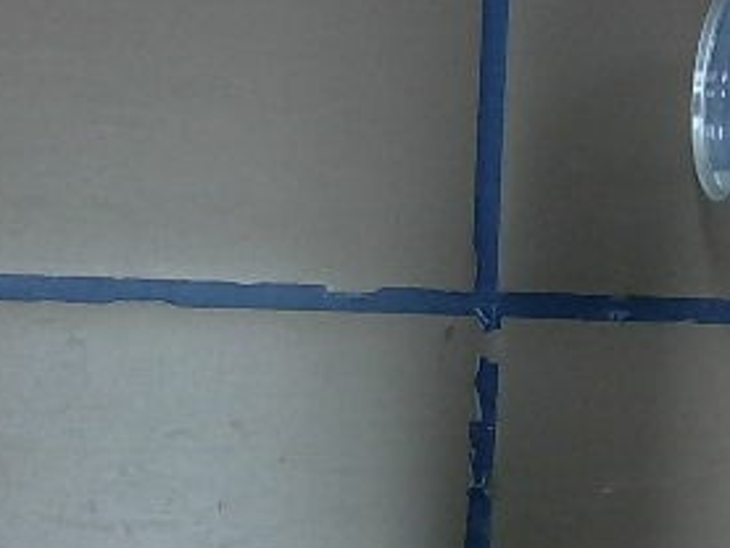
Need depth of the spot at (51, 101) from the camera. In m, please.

0.471 meters

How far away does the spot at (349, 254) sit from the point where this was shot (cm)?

47.4 centimeters

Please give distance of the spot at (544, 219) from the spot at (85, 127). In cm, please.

17.7 centimeters

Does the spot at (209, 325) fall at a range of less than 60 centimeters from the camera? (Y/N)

Y

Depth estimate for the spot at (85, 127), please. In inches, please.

18.6 inches

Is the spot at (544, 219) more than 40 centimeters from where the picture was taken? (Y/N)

Y

